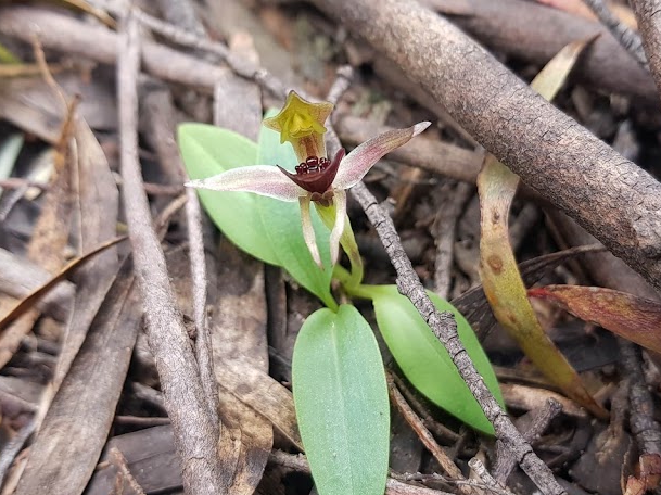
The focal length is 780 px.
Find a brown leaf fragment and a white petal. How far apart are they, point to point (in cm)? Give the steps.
Brown leaf fragment: pixel (655, 330), depth ≈ 10.8 cm
White petal: pixel (253, 182), depth ≈ 11.3 cm
Difference in the image plane ≈ 6.0 cm
Depth difference = 11.3 - 10.8 = 0.5 cm
Total distance = sqrt(difference in the image plane^2 + depth difference^2) = sqrt(6.0^2 + 0.5^2) = 6.0 cm
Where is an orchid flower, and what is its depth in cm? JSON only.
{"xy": [313, 169], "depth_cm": 11.2}
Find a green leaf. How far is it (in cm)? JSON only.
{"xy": [254, 211], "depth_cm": 13.3}
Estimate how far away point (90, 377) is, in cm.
12.6
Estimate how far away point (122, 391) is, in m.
0.13
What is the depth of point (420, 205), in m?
0.15
